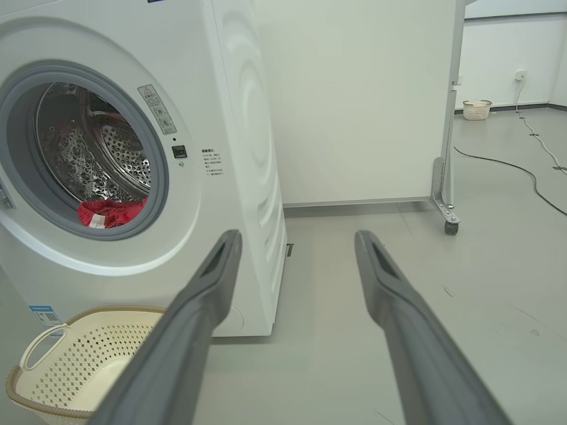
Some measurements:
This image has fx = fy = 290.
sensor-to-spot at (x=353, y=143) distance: 1.04 metres
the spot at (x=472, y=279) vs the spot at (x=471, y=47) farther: the spot at (x=471, y=47)
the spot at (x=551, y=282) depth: 0.74 metres
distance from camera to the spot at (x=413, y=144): 1.02 metres
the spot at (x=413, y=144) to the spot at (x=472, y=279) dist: 0.48 metres
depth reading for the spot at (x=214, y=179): 0.50 metres
